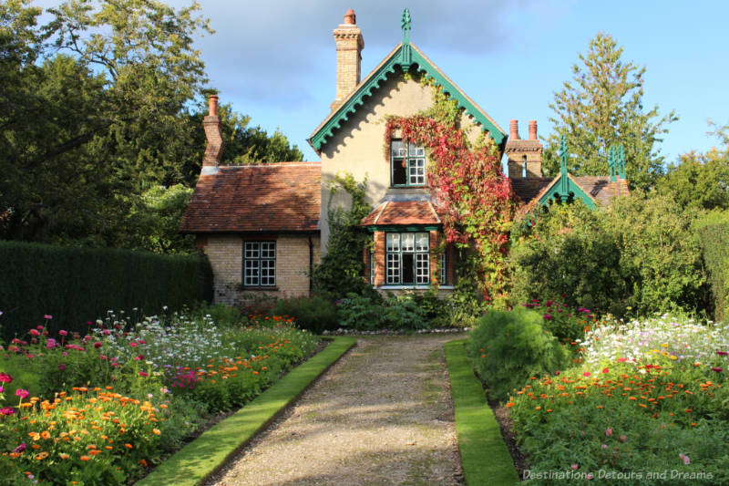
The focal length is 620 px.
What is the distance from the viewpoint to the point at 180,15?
32.4 m

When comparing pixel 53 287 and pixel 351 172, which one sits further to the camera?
pixel 351 172

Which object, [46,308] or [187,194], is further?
[187,194]

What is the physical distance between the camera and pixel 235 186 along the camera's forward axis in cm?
2378

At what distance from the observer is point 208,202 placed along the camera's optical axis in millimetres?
23000

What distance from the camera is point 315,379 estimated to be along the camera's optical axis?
1072cm

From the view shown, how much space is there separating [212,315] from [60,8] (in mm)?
20111

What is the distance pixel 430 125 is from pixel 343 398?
12.9m

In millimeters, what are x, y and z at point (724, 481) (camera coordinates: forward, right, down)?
(4508, 2629, 1742)

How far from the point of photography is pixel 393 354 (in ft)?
44.5

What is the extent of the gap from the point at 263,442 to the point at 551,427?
3.26 m

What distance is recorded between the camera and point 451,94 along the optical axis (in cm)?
2022

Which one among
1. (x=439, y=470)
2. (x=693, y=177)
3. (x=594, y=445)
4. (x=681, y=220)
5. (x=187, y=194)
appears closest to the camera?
(x=594, y=445)

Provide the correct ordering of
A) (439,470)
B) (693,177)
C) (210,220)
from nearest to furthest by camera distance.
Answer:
(439,470)
(210,220)
(693,177)

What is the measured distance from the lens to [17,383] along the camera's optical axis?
600cm

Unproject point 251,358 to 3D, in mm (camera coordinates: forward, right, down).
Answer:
(11125, -2043, 2084)

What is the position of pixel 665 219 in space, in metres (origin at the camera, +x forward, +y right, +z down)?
(13.69, 6.67, -0.52)

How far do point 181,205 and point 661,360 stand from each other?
867 inches

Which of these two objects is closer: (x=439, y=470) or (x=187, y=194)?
(x=439, y=470)

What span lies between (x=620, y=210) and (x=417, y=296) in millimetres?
6928

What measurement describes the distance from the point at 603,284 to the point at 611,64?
31.6 m

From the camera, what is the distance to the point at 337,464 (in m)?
6.27

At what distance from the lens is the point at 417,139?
2044cm
